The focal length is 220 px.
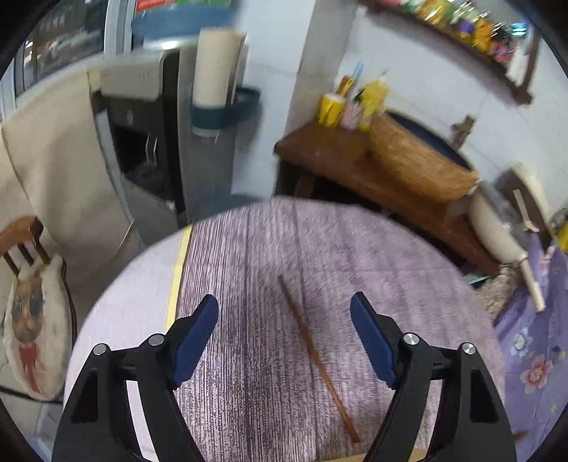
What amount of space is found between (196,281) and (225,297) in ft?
0.15

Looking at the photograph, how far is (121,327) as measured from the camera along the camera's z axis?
19.6 centimetres

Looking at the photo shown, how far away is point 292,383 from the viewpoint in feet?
0.68

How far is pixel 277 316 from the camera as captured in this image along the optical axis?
255mm

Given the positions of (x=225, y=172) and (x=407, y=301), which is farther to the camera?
(x=225, y=172)

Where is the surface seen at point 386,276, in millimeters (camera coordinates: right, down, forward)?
(165, 62, 324)

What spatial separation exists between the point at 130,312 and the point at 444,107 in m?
1.07

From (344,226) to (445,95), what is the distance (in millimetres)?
746

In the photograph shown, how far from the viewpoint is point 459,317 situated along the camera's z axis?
0.973ft

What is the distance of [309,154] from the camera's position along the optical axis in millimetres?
525

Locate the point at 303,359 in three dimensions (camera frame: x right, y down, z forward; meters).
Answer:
(0.022, 0.142, 0.226)

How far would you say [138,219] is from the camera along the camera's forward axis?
0.71 m

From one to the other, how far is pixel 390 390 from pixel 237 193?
0.78 metres

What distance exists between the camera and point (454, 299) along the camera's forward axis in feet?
1.05

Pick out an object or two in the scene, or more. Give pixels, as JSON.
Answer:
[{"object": "chair", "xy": [25, 242]}]

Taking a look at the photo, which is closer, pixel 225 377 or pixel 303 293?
pixel 225 377

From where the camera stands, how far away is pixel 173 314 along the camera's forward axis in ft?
0.74

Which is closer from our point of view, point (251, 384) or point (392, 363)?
point (392, 363)
